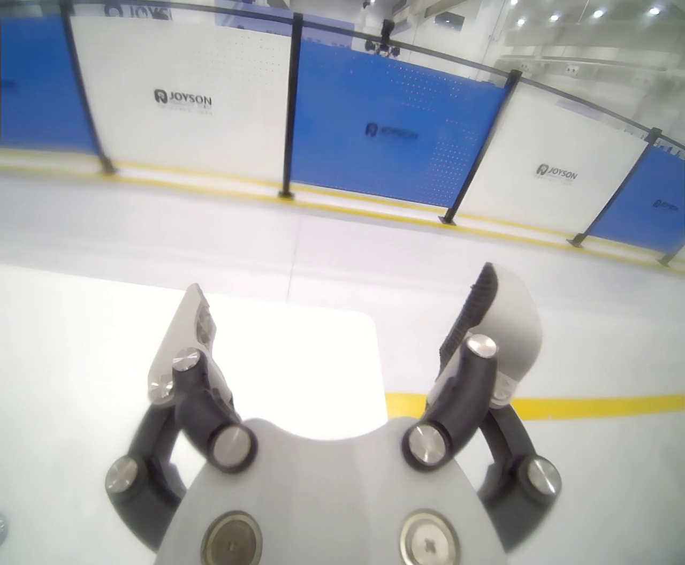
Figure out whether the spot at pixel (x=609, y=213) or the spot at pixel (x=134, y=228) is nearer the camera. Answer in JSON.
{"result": "spot at pixel (x=134, y=228)"}

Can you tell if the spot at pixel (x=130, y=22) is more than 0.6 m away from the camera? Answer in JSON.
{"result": true}

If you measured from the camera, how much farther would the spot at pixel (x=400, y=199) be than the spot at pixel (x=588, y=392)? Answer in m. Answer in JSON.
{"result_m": 0.97}

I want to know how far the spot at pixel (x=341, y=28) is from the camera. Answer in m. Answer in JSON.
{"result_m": 1.51}

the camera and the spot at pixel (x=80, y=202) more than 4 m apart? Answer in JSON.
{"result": false}

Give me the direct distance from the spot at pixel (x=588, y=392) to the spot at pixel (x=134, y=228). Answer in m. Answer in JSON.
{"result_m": 2.74}

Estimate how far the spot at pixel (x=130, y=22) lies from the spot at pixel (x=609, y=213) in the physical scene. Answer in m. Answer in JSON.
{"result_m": 4.04}

